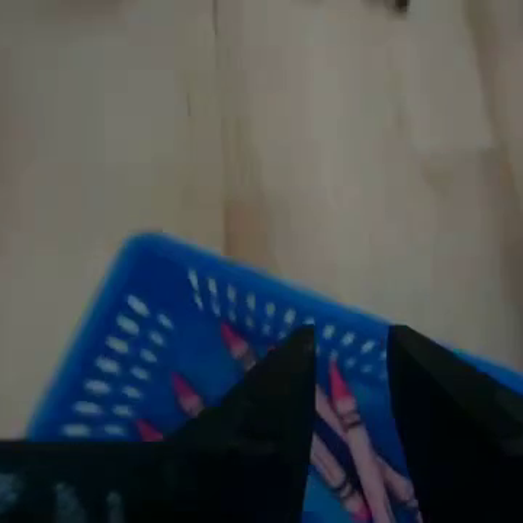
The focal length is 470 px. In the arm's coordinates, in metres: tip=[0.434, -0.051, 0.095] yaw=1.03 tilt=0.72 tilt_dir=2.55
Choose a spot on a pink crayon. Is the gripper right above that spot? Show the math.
Pink crayon: at (345, 401)
Going straight down, the gripper lands at: (334, 387)
Offset right in the image: about 0.004 m
Offset up in the image: about -0.005 m
Image right, in the arm's axes = (cos(yaw), sin(yaw)) = (cos(1.03), sin(1.03)) = (0.515, 0.857)
Image up, in the arm's axes = (-sin(yaw), cos(yaw)) = (-0.857, 0.515)
Move = offset right * image right + offset up * image up = 0.004 * (0.515, 0.857) + (-0.005) * (-0.857, 0.515) = (0.006, 0.001) m
New position = tip + move = (0.434, -0.051) + (0.006, 0.001) = (0.440, -0.050) m
Distance to move = sqrt(0.006^2 + 0.001^2) = 0.006 m
Lined up (within 0.02 m)? 0.006 < 0.02, so yes
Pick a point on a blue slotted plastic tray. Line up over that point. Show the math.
Blue slotted plastic tray: at (176, 289)
Going straight down, the gripper lands at: (334, 387)
Offset right in the image: about -0.057 m
Offset up in the image: about 0.031 m
Image right, in the arm's axes = (cos(yaw), sin(yaw)) = (cos(1.03), sin(1.03)) = (0.515, 0.857)
Image up, in the arm's axes = (-sin(yaw), cos(yaw)) = (-0.857, 0.515)
Move = offset right * image right + offset up * image up = -0.057 * (0.515, 0.857) + 0.031 * (-0.857, 0.515) = (-0.056, -0.033) m
New position = tip + move = (0.434, -0.051) + (-0.056, -0.033) = (0.378, -0.084) m
Distance to move = sqrt((-0.056)^2 + (-0.033)^2) = 0.065 m
Already lined up (within 0.02 m)? 0.065 >= 0.02, so no
